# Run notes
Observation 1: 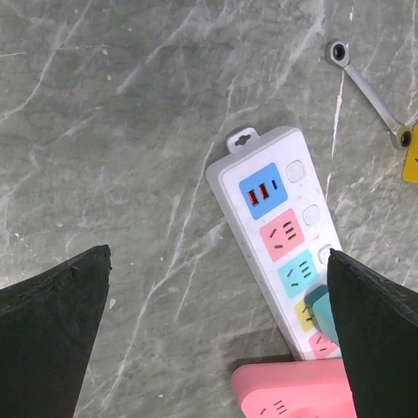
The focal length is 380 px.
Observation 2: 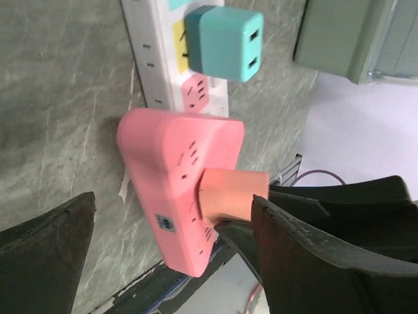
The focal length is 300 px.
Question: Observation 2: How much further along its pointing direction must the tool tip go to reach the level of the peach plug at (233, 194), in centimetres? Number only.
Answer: 2

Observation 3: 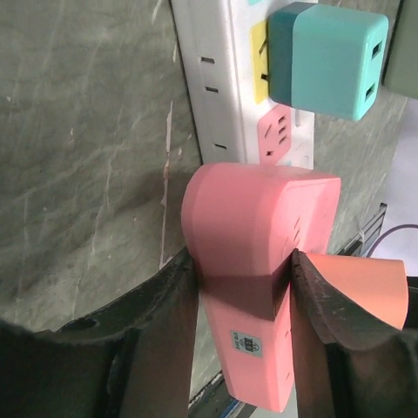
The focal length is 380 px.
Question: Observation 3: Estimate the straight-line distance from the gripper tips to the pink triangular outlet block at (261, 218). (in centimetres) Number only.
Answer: 4

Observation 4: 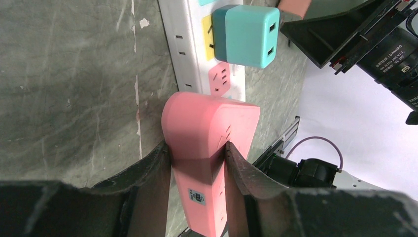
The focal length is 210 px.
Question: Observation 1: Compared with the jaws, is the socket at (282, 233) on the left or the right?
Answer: right

